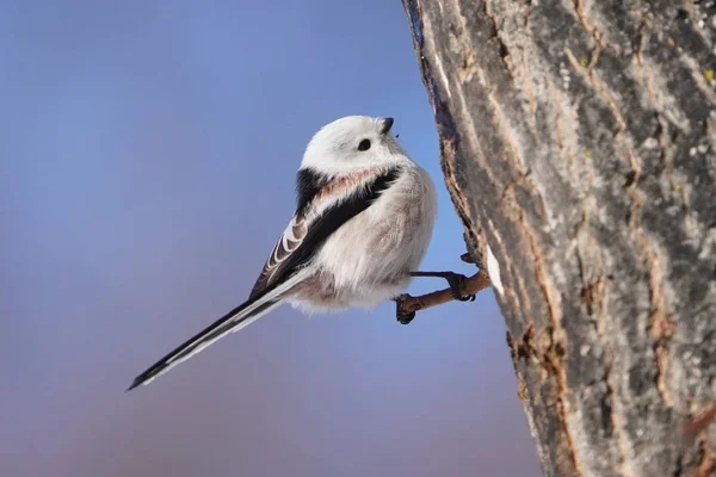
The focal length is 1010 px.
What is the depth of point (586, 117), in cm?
23.1
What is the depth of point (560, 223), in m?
0.23
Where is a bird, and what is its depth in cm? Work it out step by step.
Location: (338, 233)
Edges: (128, 390), (412, 161)
Span in pixels = √((412 − 128)² + (390 − 161)²) = 365 px
Actual span ≈ 12.5 cm
Distance from the camera = focal length × actual span ÷ span in pixels = 1010 × 12.5 ÷ 365 = 34.6 cm
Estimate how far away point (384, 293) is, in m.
0.35
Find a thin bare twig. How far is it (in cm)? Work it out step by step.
Location: (440, 295)
Edges: (397, 310), (488, 279)
Span in pixels = √((488 − 397)² + (310 − 279)²) = 96 px
Actual span ≈ 3.2 cm
Distance from the camera = focal length × actual span ÷ span in pixels = 1010 × 3.2 ÷ 96 = 33.7 cm
